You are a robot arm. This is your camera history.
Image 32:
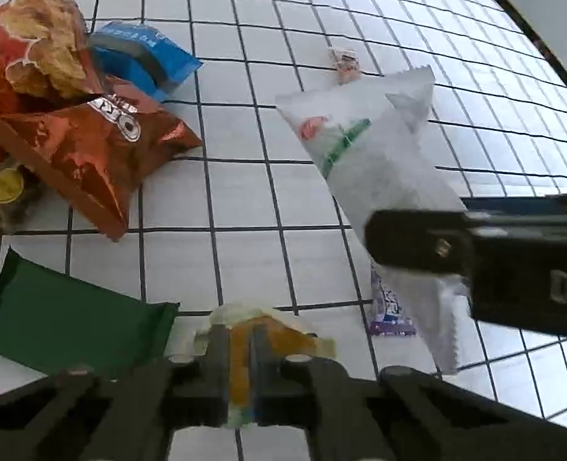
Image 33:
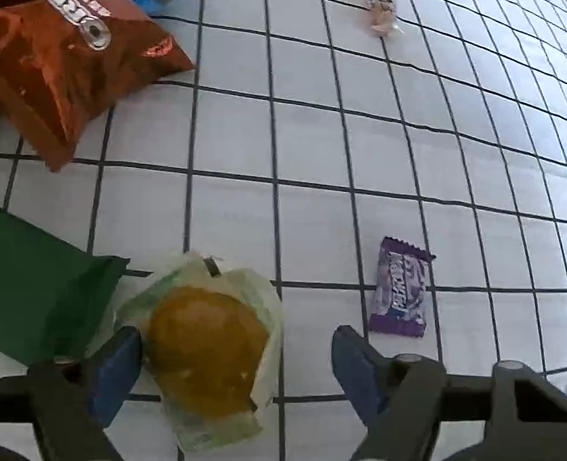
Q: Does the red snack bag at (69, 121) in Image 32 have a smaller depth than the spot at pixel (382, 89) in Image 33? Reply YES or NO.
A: YES
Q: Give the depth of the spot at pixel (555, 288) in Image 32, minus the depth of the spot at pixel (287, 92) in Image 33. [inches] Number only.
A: -6.0
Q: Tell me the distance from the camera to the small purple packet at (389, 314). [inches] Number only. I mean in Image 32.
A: 9.4
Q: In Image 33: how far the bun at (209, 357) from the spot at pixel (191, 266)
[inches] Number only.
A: 1.3
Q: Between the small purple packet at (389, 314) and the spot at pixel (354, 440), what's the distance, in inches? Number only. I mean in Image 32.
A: 7.0
